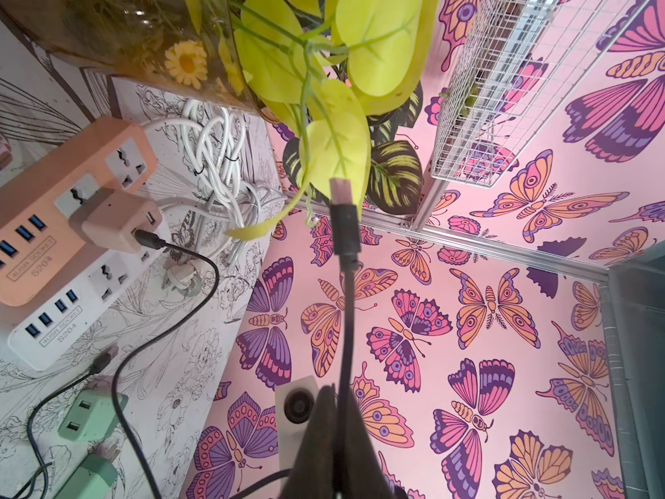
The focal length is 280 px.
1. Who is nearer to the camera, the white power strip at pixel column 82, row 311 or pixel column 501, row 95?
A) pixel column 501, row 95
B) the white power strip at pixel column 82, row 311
B)
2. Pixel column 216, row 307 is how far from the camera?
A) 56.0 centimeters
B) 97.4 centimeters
A)
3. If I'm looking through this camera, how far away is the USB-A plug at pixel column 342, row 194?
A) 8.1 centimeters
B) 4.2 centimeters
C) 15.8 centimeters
A)
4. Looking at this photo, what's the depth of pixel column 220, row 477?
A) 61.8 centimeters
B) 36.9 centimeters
A)
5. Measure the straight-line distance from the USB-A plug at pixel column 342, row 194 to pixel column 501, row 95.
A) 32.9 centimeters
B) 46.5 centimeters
B)
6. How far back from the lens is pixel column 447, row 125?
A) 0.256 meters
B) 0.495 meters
B)
